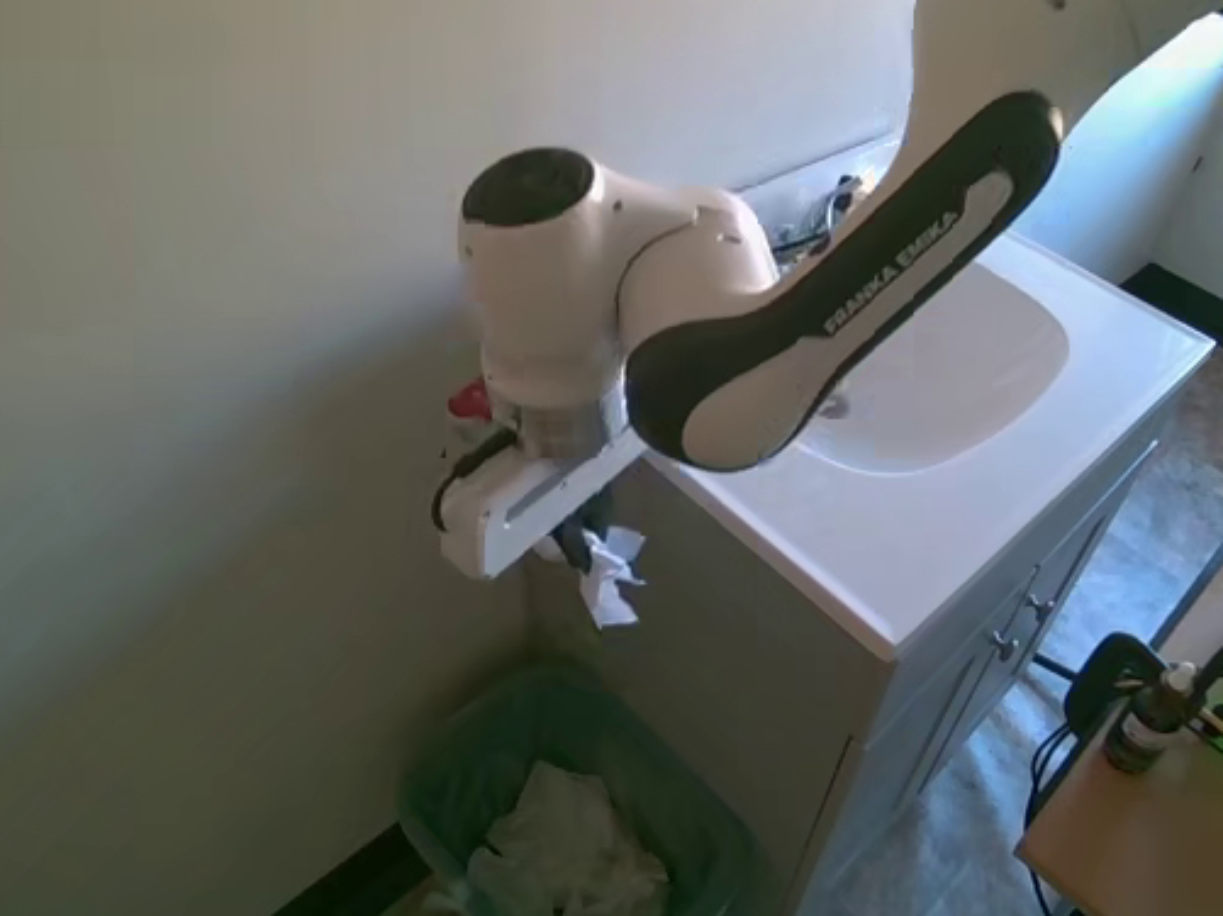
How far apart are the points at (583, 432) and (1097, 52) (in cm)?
35.0
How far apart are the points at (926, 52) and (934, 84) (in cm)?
2.0
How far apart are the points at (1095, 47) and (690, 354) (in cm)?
23.7
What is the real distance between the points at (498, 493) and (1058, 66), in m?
0.39
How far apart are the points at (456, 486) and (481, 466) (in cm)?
1.9
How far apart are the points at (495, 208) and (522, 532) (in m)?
0.23
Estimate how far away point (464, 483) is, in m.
0.58
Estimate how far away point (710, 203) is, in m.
0.54
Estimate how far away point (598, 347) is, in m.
0.55
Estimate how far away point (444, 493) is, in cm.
56.7
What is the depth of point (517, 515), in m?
0.61
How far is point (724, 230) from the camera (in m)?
0.53
